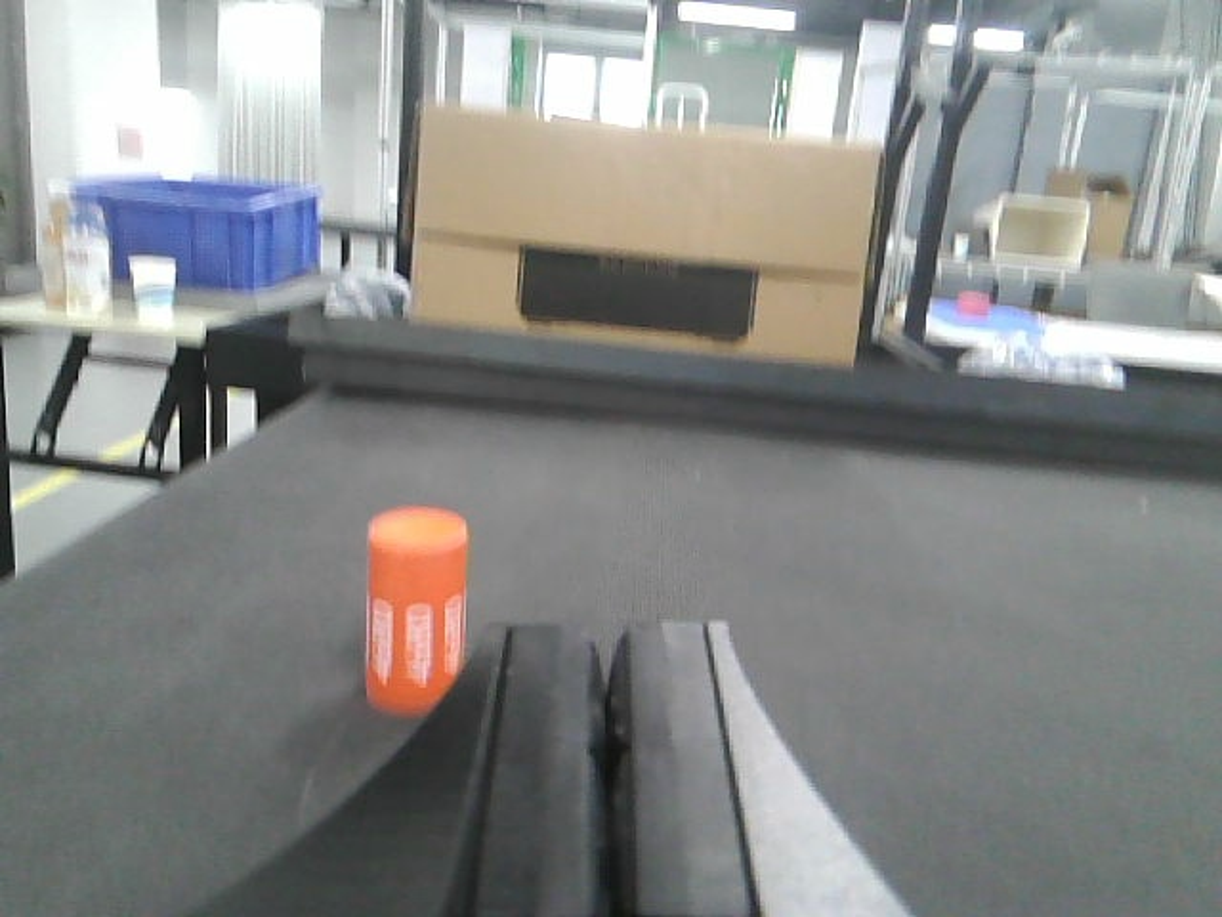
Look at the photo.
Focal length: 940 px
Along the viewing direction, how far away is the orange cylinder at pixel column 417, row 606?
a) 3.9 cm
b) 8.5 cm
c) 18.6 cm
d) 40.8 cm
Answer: d)
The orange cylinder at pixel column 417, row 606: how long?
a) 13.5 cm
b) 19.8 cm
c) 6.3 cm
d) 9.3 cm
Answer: d)
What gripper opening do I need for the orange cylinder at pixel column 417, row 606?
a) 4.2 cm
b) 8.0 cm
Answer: a)
